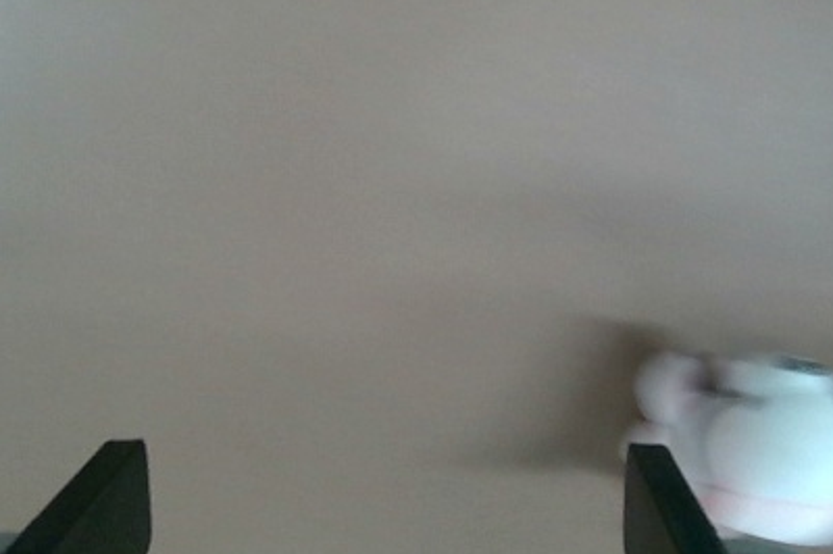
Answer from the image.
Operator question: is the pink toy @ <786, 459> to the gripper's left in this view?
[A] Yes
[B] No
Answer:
[B] No
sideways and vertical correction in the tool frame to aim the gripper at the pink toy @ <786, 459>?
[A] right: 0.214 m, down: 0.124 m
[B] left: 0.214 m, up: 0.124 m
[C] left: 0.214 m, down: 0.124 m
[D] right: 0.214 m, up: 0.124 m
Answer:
[A] right: 0.214 m, down: 0.124 m
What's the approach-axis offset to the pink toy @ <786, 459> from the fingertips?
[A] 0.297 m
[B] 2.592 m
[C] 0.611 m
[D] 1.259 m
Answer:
[A] 0.297 m
